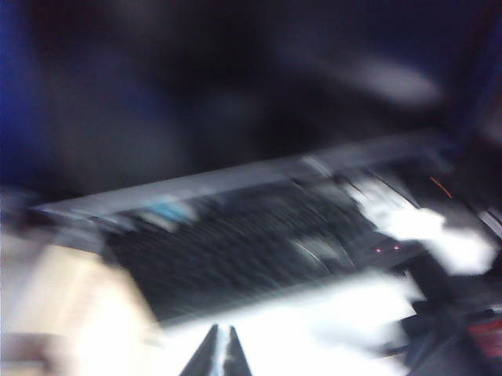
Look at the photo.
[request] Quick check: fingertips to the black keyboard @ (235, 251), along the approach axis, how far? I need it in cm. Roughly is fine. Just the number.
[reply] 29
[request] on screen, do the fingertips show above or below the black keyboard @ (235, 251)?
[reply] below
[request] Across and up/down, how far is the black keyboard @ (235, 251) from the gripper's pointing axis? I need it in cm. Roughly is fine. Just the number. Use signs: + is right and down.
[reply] -2, 21
